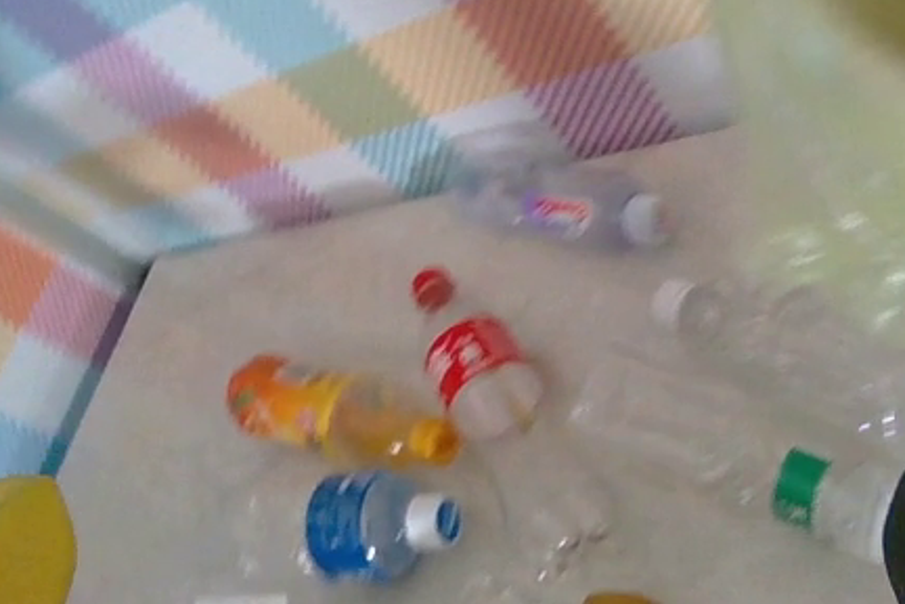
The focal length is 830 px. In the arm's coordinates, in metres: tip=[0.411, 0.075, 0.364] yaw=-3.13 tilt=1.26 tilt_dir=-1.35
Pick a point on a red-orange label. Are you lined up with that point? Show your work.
Red-orange label: at (472, 347)
Going straight down, the gripper lands: below the picture
Error right in the picture ≈ -0.184 m
Error up in the picture ≈ 0.243 m
Picture right, in the arm's axes = (cos(yaw), sin(yaw)) = (cos(-3.13), sin(-3.13)) = (-1.000, -0.012)
Picture up, in the arm's axes = (-sin(yaw), cos(yaw)) = (0.012, -1.000)
Move = error right * picture right + error up * picture up = -0.184 * (-1.000, -0.012) + 0.243 * (0.012, -1.000) = (0.187, -0.241) m
Target = tip + move = (0.411, 0.075) + (0.187, -0.241) = (0.598, -0.166) m
Distance to move = sqrt(0.187^2 + (-0.241)^2) = 0.305 m
Lined up (within 0.02 m)? 0.305 >= 0.02, so no
